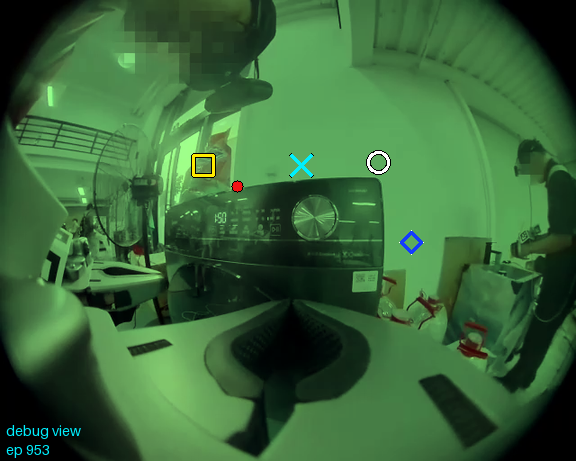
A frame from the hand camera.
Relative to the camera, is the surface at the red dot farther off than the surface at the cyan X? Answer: Yep.
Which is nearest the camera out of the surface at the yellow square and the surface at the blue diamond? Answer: The surface at the yellow square.
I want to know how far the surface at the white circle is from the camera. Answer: 33.8 inches.
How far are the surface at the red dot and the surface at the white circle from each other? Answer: 49.6 inches.
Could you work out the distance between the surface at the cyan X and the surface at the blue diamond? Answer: 41.9 inches.
